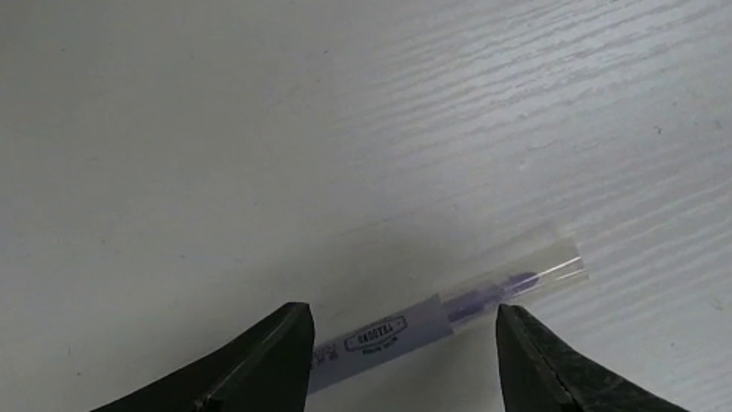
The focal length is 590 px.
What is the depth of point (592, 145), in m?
0.158
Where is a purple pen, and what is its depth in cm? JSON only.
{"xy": [552, 266], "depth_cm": 16.2}
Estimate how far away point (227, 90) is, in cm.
15.5
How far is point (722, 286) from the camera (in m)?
0.163
